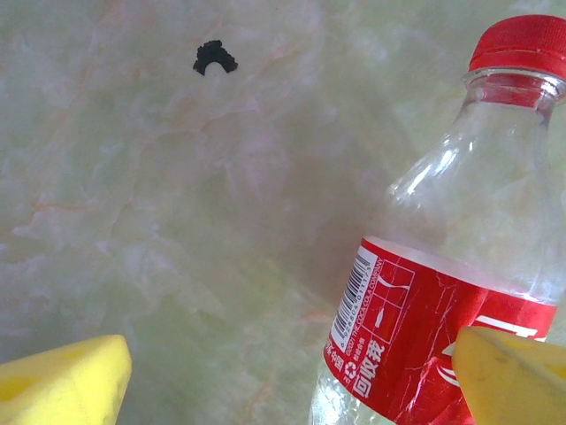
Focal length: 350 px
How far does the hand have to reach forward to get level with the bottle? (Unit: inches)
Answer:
2.3 inches.
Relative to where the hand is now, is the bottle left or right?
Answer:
Right.
